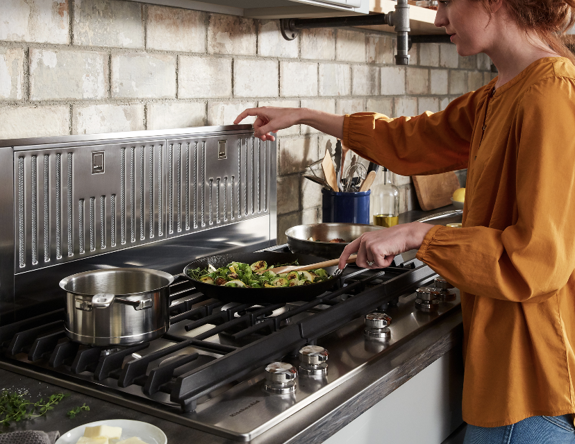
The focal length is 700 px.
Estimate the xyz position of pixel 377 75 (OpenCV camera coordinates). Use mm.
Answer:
(348, -569, 2687)

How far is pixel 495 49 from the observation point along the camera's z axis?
4.35 feet

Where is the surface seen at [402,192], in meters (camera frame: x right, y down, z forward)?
(0.47, -0.12, 2.88)

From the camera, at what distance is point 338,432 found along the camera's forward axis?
1059 millimetres

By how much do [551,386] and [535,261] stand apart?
0.88 ft

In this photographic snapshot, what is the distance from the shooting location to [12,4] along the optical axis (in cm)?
136

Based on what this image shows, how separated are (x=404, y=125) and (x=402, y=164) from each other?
102 mm

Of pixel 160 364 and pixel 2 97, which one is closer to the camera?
pixel 160 364

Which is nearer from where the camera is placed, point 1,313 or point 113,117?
point 1,313

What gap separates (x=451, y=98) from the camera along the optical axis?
3.28 metres

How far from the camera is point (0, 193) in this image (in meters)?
1.29

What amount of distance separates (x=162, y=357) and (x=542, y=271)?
0.64 metres

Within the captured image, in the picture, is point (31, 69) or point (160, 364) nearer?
point (160, 364)

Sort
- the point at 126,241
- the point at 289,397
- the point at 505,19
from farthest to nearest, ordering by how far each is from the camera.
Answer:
the point at 126,241, the point at 505,19, the point at 289,397

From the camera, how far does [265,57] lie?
2.08 metres

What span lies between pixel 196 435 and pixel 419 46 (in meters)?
2.36

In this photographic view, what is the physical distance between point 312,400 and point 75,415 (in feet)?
1.13

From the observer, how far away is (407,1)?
2.20 metres

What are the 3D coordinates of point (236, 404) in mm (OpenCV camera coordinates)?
(-75, 266, 1020)

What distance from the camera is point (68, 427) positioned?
958 mm

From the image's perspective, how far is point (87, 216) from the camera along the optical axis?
149 centimetres

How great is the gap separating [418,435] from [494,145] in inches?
22.0

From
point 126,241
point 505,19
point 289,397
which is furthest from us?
point 126,241
